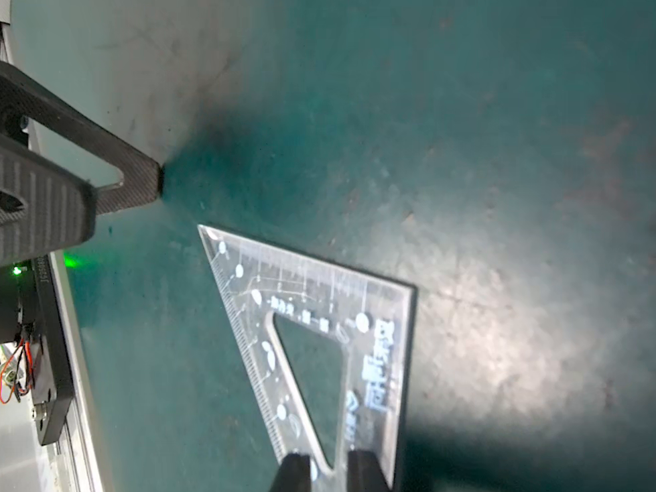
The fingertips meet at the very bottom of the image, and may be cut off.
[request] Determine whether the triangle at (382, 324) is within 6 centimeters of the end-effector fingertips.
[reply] Yes.
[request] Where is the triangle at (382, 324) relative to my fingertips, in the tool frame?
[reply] Right 1.4 centimeters, up 2.7 centimeters, forward 1.7 centimeters.
